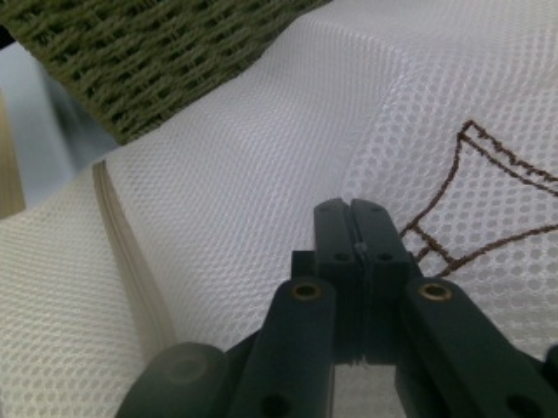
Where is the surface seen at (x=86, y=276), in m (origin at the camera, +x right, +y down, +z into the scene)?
(-0.083, 0.029, 0.171)

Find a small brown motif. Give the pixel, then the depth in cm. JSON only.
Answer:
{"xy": [511, 192], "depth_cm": 11.6}

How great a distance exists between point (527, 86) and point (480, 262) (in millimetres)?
100

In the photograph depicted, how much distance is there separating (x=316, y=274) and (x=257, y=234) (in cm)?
8.0

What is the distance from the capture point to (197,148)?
20.2 cm

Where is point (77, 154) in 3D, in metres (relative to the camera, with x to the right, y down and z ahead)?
(-0.130, -0.036, 0.257)

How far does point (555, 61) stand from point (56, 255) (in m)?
0.240

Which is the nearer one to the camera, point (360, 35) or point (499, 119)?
point (499, 119)

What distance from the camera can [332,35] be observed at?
20.0cm

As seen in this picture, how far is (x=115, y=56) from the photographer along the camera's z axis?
20.6 cm

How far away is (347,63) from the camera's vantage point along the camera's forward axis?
185 mm

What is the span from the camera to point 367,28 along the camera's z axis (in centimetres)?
19.6

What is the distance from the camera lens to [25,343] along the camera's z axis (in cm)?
12.9

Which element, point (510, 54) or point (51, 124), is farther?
point (51, 124)

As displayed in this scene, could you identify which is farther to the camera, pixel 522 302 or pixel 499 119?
pixel 499 119

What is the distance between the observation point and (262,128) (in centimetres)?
19.3

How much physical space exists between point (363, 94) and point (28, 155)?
237mm

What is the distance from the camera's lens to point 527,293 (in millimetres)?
88
